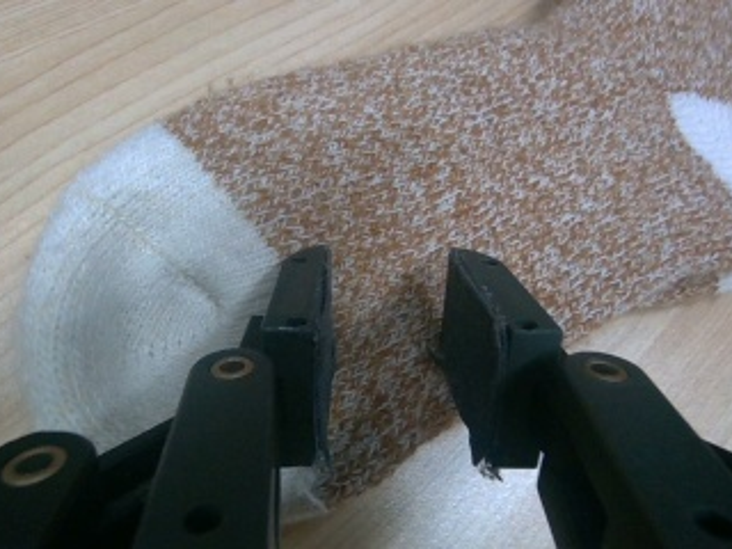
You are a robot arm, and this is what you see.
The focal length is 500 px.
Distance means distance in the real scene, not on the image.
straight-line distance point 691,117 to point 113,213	6.7 inches
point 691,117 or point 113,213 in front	point 113,213
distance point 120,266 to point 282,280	1.5 inches
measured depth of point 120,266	4.0 inches
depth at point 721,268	5.7 inches
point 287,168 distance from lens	4.7 inches
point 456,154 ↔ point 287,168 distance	1.8 inches
